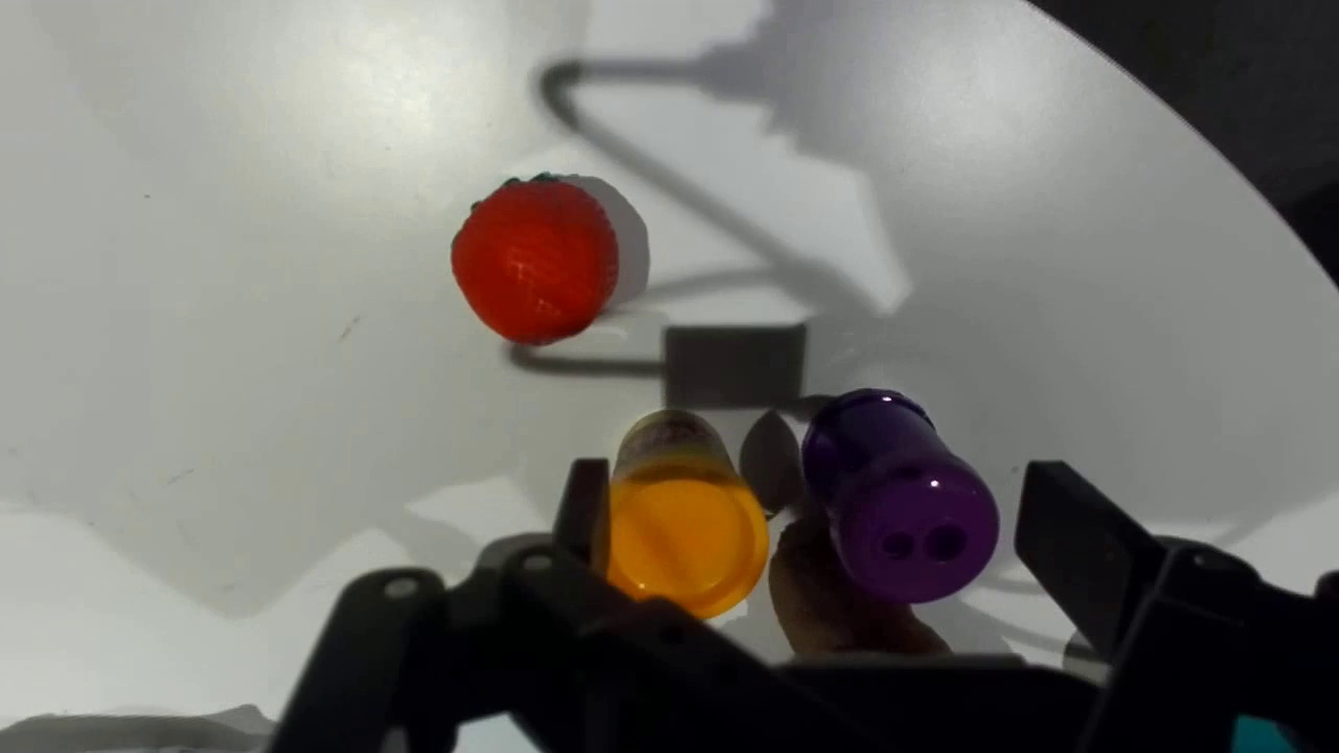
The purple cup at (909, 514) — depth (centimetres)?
Roughly 21.1 centimetres from the viewpoint.

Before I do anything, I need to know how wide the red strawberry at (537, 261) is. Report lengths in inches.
roughly 1.8 inches

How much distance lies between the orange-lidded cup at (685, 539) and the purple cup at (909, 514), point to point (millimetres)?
About 62 millimetres.

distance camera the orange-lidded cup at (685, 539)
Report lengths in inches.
About 8.3 inches from the camera.

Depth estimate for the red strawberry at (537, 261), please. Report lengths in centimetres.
Close to 19.7 centimetres.

